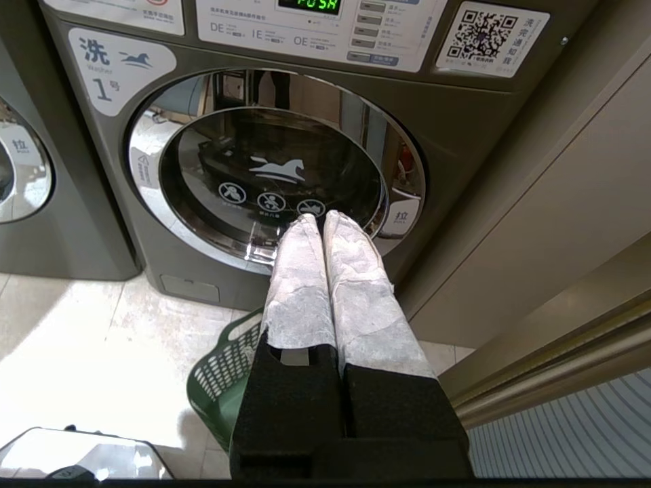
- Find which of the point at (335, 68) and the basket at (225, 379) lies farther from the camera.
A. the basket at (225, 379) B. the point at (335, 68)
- A
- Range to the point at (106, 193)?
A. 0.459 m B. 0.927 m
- B
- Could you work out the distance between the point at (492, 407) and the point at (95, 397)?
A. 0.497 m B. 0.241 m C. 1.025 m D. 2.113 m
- C
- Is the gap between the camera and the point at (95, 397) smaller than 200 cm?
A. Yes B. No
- A
